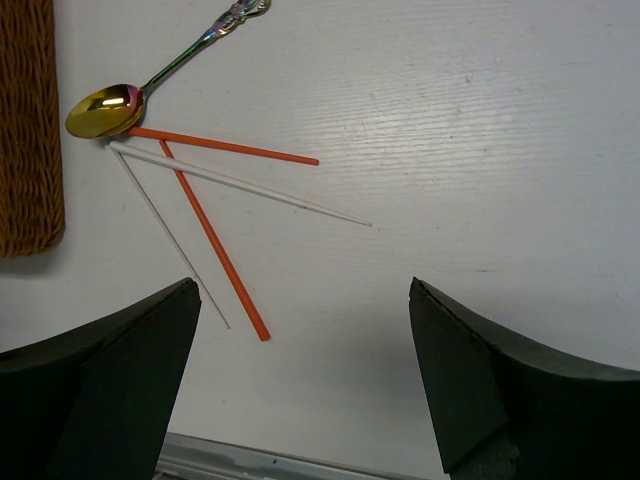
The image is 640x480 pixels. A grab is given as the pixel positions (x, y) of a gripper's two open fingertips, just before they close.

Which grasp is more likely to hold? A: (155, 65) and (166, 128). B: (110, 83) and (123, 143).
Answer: B

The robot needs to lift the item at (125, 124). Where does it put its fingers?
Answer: [[78, 140], [151, 87]]

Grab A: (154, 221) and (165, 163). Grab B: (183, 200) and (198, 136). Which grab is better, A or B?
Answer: B

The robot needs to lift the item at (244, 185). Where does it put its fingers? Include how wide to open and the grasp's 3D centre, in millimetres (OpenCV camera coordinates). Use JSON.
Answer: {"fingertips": [[202, 191], [209, 155]], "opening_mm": 29, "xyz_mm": [-93, -59, 318]}

